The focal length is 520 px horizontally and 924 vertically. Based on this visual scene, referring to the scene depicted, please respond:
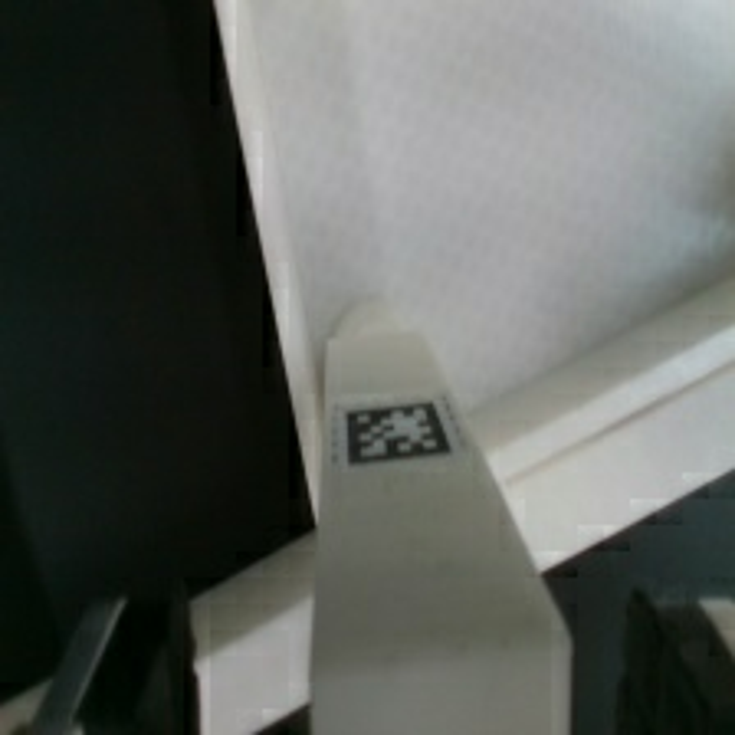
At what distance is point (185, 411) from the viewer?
185mm

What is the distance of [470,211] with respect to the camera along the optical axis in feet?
0.593

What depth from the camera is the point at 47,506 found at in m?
0.186

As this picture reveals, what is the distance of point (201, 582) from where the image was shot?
0.195 metres

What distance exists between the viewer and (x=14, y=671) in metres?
0.194

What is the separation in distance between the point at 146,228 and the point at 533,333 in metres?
0.137

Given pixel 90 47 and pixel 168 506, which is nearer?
pixel 90 47

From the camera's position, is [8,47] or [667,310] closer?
[8,47]

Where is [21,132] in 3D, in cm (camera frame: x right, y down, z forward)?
(-11.4, -4.2, 16.8)

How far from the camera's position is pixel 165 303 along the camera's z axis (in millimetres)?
179

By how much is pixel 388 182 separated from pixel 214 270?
0.204 feet

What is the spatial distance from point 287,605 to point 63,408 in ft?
0.287

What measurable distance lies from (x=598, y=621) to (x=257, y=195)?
6.43 inches

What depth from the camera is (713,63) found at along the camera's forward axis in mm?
182

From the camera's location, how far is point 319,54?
16.9cm

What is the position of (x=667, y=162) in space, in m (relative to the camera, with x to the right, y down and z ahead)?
(0.105, -0.040, 0.185)

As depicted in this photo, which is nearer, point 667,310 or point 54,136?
point 54,136
